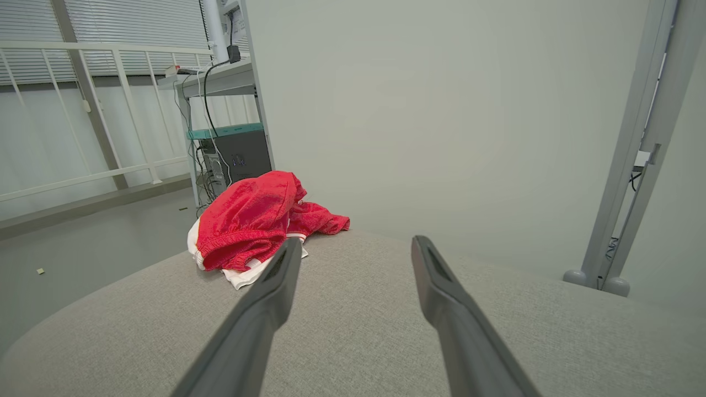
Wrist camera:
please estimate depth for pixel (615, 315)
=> 27.5 centimeters
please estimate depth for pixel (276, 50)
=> 83.9 centimeters
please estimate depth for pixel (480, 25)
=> 51.4 centimeters
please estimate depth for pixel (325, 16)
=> 69.9 centimeters
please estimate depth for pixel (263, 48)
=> 86.8 centimeters
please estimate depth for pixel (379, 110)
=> 70.3 centimeters
